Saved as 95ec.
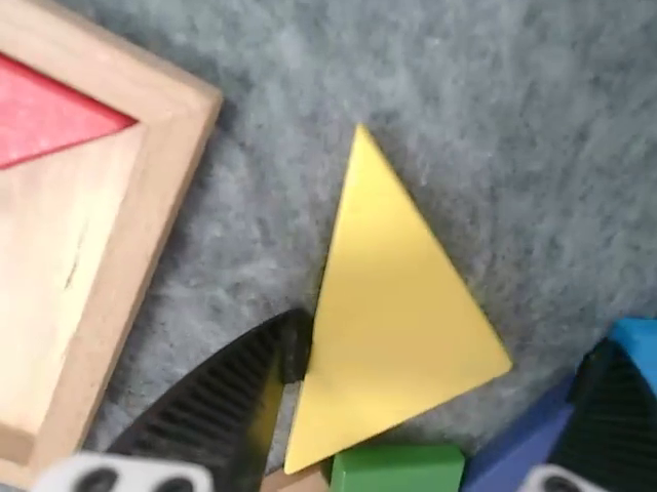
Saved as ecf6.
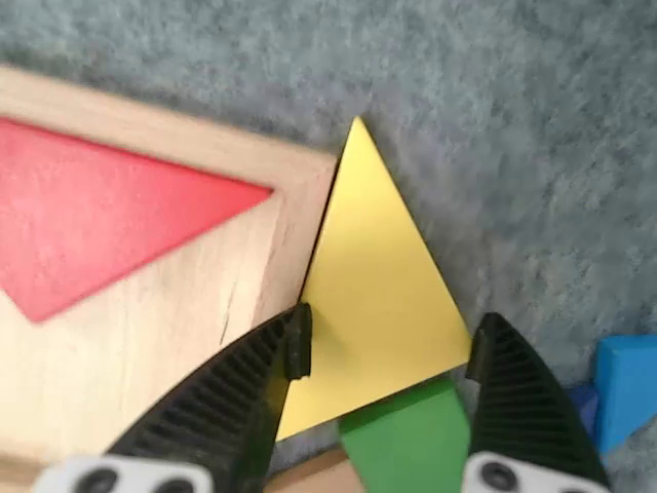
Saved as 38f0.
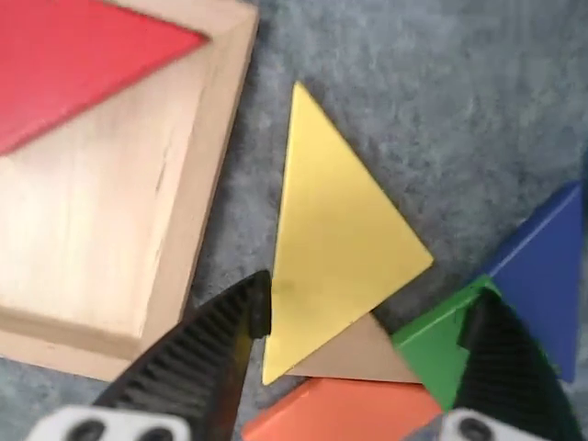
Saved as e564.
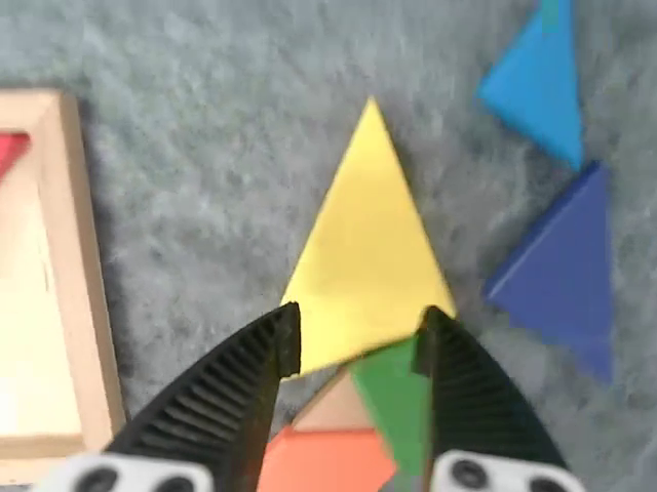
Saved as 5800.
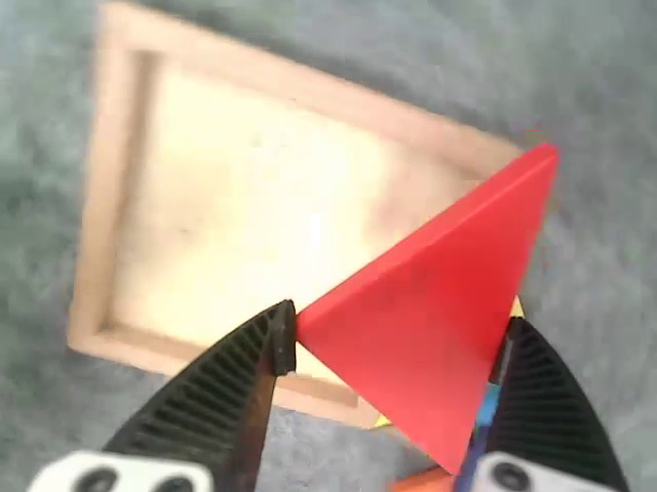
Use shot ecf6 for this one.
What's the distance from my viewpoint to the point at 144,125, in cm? Around 10.4 cm.
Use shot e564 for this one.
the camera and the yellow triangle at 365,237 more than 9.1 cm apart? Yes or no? yes
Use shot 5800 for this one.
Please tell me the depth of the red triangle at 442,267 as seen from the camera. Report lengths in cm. That's 10.7 cm.
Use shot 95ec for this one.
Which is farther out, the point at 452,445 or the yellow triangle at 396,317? The point at 452,445 is the more distant one.
